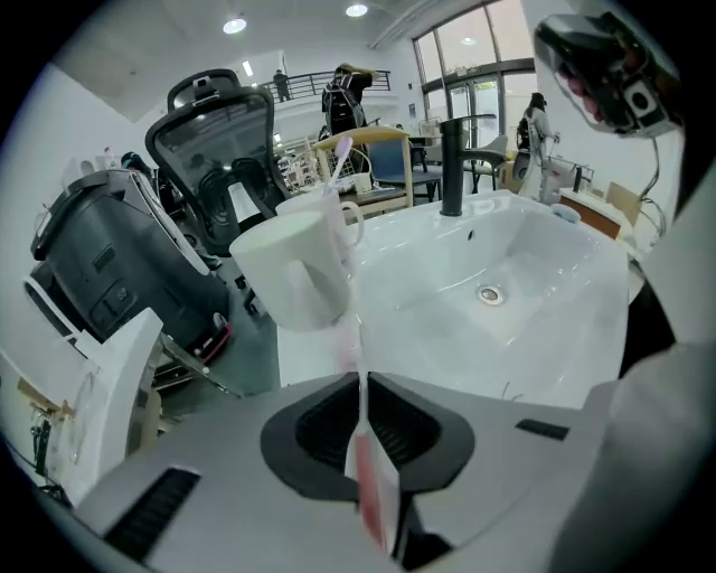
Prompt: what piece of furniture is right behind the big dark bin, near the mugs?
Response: a black mesh office chair

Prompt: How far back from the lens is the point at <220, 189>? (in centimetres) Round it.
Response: 52 cm

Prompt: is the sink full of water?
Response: no, it's empty

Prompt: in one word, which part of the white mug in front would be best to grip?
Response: handle

